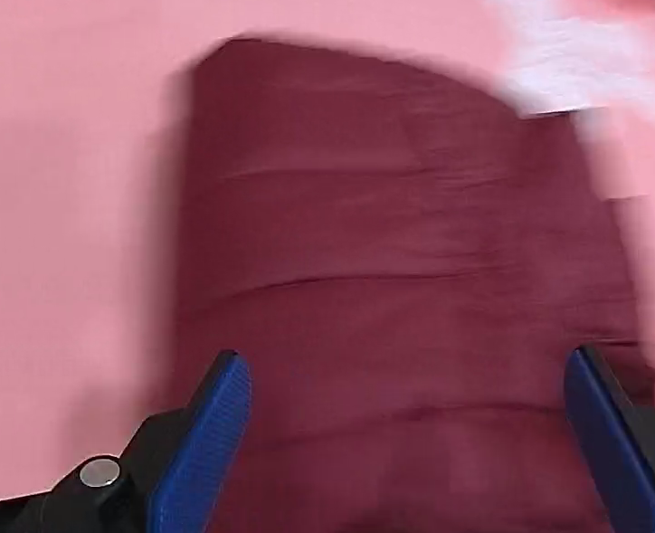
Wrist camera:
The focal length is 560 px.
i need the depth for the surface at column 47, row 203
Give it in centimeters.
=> 33.2 centimeters
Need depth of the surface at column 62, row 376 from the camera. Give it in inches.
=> 11.1 inches
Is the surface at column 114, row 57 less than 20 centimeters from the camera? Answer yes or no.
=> No
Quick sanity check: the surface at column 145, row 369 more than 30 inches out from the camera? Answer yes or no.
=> No
